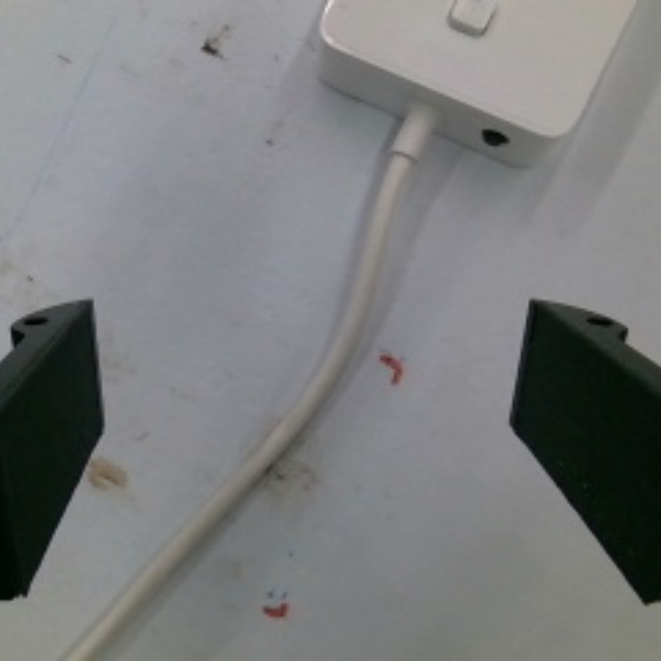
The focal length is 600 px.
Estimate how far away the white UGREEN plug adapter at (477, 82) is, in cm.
19.1
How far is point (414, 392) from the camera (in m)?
0.210
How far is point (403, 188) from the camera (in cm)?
20.5
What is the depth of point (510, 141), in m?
0.193
